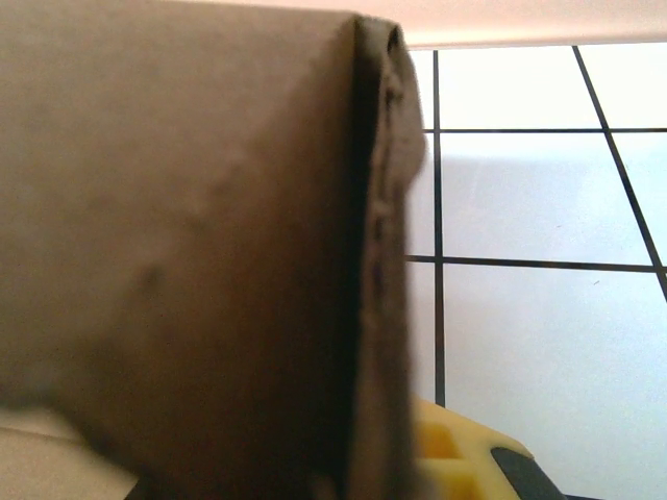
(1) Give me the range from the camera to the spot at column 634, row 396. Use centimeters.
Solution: 15.9 centimeters
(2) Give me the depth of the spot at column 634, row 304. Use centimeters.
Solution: 18.0 centimeters
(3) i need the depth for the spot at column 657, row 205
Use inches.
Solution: 8.2 inches
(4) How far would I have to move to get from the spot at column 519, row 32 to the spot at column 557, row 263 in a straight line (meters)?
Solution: 0.225 meters
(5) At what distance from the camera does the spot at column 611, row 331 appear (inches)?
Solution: 6.9 inches
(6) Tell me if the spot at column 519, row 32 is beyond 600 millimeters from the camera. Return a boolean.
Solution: false
